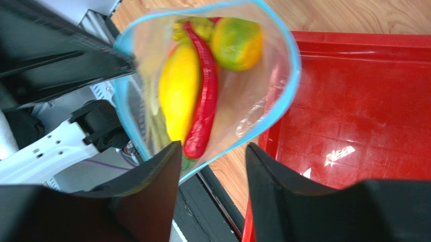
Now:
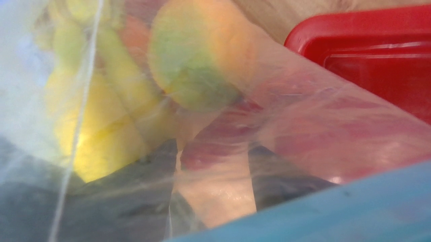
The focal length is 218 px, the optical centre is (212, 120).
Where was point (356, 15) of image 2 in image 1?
[306, 34]
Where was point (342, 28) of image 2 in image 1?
[300, 38]
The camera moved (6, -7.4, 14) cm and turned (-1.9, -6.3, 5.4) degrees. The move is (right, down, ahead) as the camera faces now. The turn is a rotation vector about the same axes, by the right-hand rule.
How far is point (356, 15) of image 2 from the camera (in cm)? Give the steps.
In image 1: (306, 34)
Lens distortion: small
Without the rotation = (306, 34) rotated by (1.9, 6.3, -5.4) degrees = (328, 10)
Shift in x = 328 − 356 = -28 px
Pixels from centre = 328 − 212 = 116 px
Depth = (focal length × move right − pixels from centre × move ahead) ÷ shift = (218 × 6 − 116 × 14) ÷ (-28) = (1308 − 1624) ÷ (-28) = -316 ÷ (-28) = 11.3 cm
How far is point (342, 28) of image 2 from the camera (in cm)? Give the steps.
In image 1: (300, 38)
Lens distortion: small
Without the rotation = (300, 38) rotated by (1.9, 6.3, -5.4) degrees = (322, 16)
Shift in x = 322 − 342 = -20 px
Pixels from centre = 322 − 212 = 110 px
Depth = (focal length × move right − pixels from centre × move ahead) ÷ shift = (218 × 6 − 110 × 14) ÷ (-20) = (1308 − 1540) ÷ (-20) = -232 ÷ (-20) = 11.6 cm
